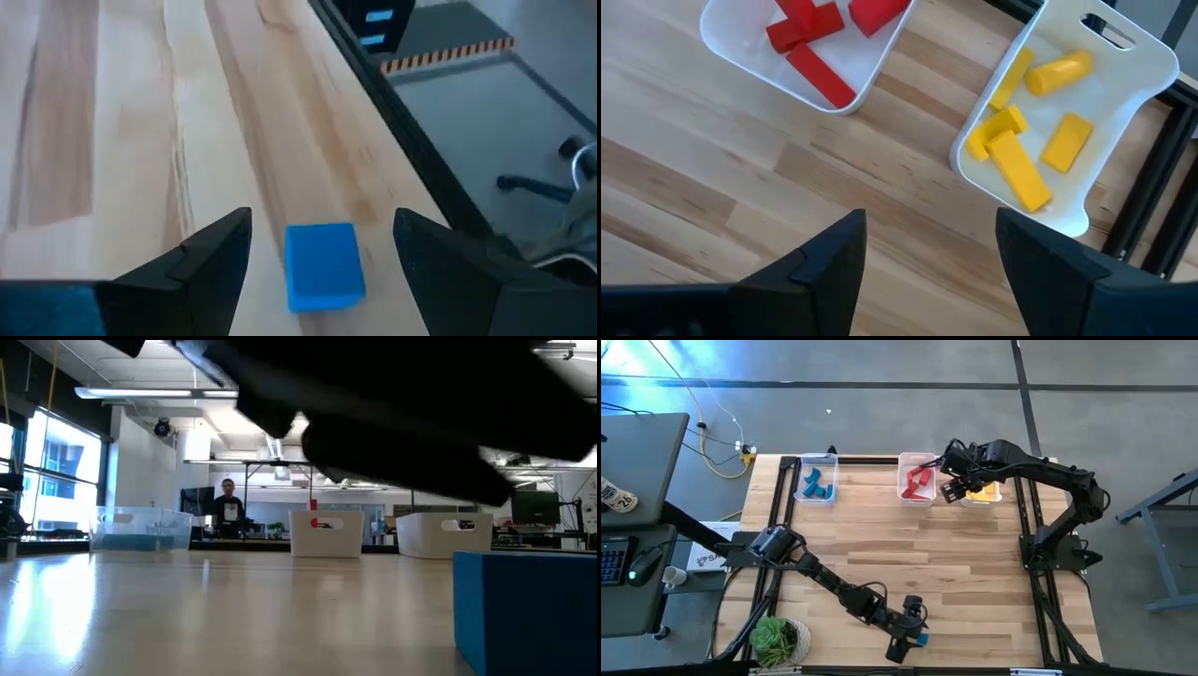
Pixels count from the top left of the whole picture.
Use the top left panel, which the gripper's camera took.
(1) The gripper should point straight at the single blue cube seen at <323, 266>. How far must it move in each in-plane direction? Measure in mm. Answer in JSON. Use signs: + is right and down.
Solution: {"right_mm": -1, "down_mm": 21}
